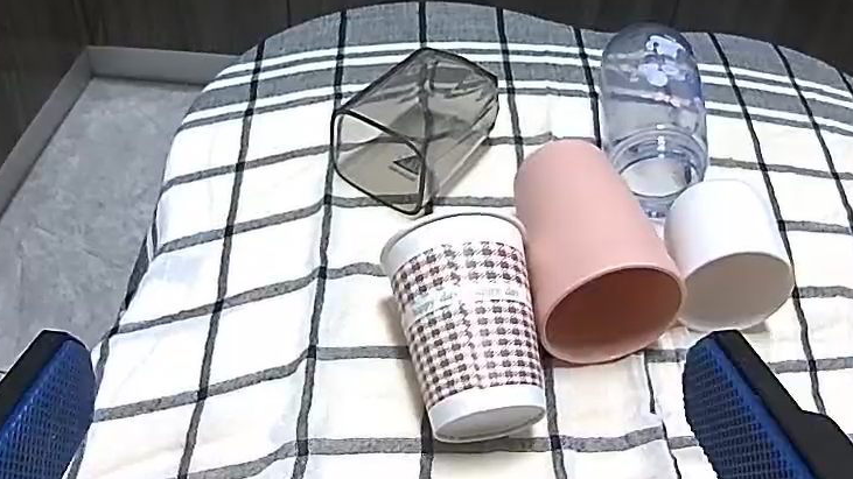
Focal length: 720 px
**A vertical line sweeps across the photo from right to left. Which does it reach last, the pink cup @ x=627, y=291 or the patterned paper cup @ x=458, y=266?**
the patterned paper cup

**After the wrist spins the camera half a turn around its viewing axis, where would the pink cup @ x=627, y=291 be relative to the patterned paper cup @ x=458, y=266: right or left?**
left

